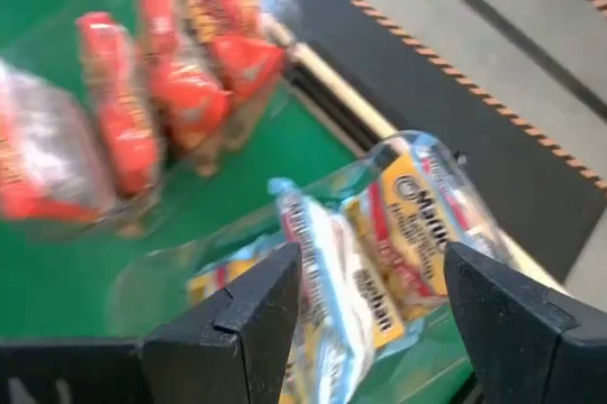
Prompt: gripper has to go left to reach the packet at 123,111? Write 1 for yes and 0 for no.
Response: 1

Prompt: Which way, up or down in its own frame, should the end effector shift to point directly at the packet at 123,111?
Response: up

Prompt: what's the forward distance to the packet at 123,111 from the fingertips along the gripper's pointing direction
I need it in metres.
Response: 0.175 m

